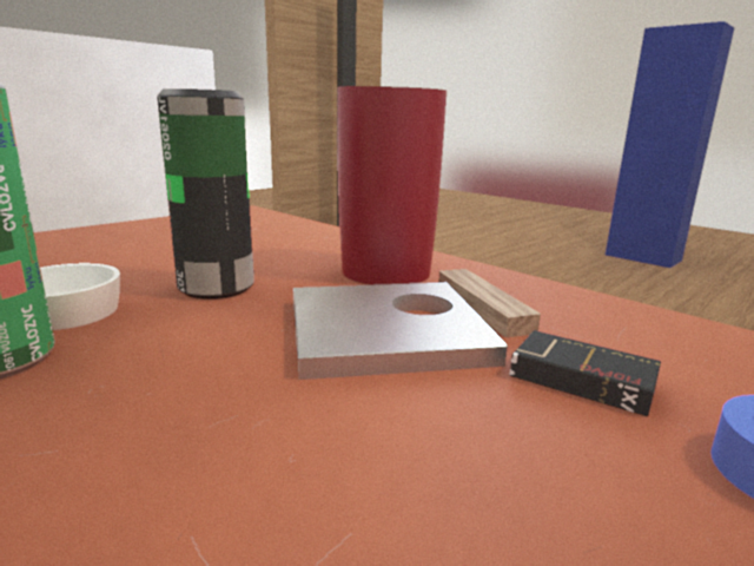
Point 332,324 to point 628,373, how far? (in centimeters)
15cm
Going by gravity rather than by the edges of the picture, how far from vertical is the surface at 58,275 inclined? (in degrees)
7°
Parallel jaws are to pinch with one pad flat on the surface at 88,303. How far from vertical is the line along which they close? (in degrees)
81°
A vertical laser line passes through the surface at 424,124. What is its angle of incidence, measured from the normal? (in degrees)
90°
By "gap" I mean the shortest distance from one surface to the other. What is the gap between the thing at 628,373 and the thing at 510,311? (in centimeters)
2cm
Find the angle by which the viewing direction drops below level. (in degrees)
19°
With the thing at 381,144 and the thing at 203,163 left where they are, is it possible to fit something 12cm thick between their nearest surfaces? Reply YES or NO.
NO
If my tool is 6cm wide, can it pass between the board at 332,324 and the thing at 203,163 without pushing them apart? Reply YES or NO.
NO
